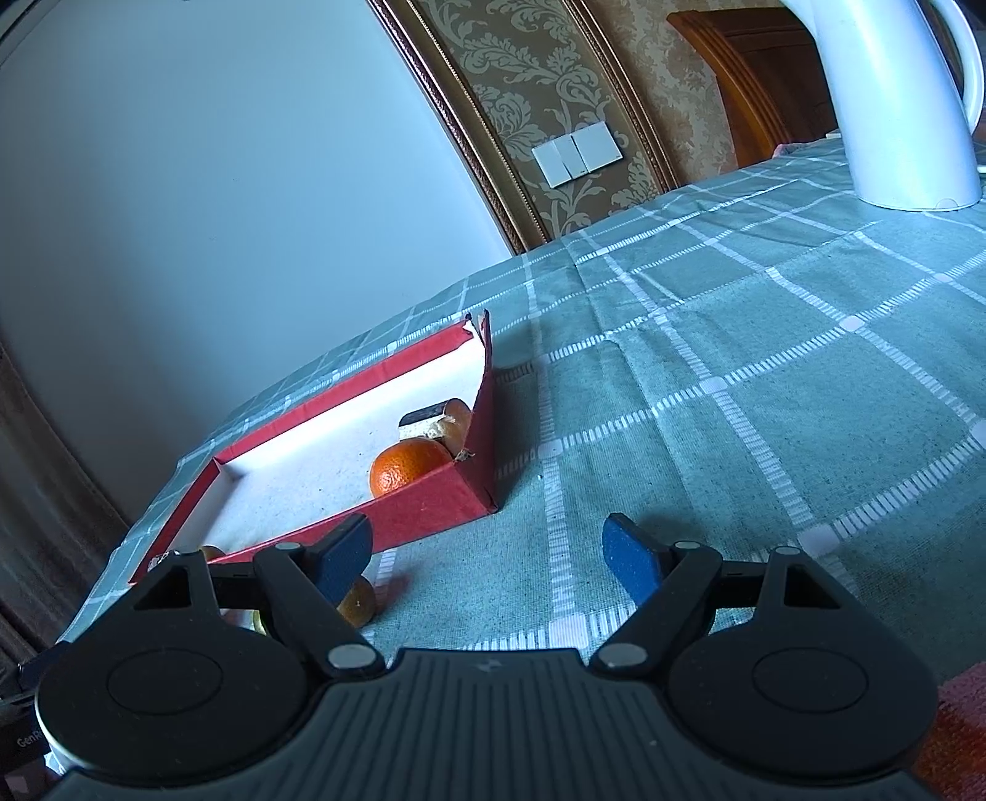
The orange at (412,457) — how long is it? Probably 1.6 in.
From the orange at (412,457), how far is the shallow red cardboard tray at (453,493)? My estimate is 1.1 in.
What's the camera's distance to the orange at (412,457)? Somewhere near 8.4 in.
